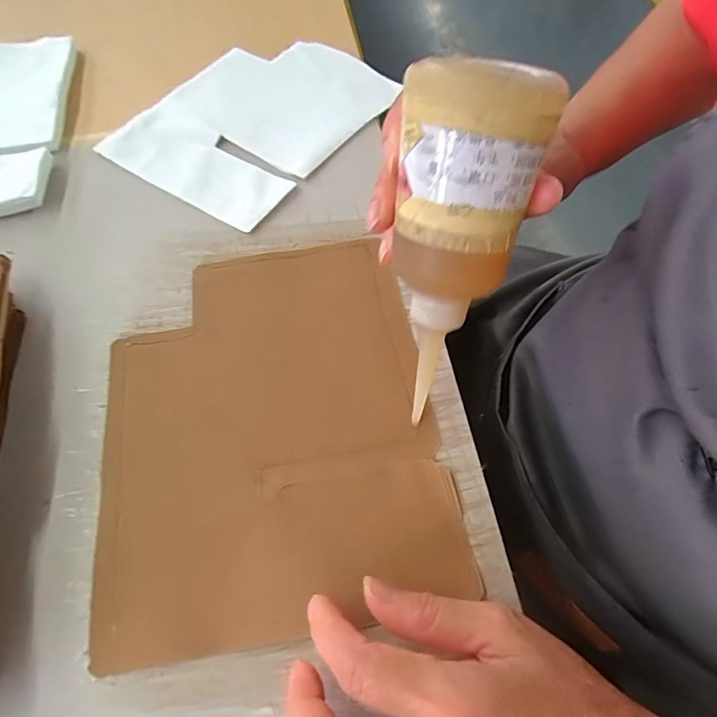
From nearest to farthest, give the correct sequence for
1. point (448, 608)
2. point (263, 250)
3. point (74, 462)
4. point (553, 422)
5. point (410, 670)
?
point (410, 670) → point (448, 608) → point (74, 462) → point (553, 422) → point (263, 250)

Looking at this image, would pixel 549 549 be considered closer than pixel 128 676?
No

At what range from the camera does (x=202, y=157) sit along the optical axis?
39.6 centimetres

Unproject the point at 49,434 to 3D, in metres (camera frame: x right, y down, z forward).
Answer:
(-0.187, 0.046, 0.287)

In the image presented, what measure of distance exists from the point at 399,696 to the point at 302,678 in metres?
0.048

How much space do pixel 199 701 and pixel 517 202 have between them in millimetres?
264

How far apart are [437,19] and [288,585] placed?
8.011 ft

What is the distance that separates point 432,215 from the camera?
0.200m

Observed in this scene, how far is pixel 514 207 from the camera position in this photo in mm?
196

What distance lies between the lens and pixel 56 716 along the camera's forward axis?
0.712 feet

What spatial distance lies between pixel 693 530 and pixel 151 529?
273 mm

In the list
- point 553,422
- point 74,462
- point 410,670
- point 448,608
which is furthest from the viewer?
point 553,422

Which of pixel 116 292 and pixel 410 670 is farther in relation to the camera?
pixel 116 292

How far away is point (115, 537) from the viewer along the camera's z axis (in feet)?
0.832

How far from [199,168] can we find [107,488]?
0.260m

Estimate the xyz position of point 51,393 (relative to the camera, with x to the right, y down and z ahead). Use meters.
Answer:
(-0.194, 0.022, 0.300)

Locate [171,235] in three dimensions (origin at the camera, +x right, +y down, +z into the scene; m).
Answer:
(-0.141, -0.093, 0.358)

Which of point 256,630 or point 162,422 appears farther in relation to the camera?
point 162,422

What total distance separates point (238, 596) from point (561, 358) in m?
0.236

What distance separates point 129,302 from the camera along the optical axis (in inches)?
12.98

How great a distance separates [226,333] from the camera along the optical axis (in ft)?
1.032

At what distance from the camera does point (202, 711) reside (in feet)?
0.715

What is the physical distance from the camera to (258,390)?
11.62 inches
